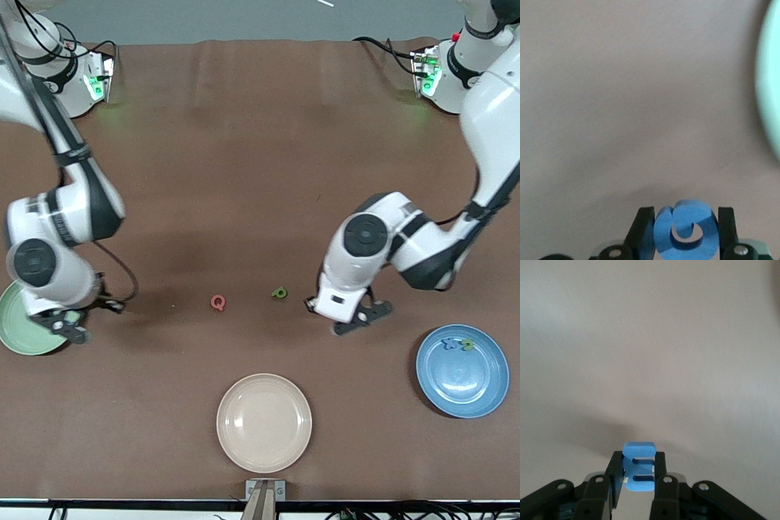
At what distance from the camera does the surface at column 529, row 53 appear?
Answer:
Around 20.6 cm.
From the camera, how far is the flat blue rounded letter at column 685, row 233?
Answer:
About 14.4 cm.
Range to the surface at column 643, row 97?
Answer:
Its depth is about 20.6 cm.
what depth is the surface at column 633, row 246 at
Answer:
About 12.8 cm from the camera.
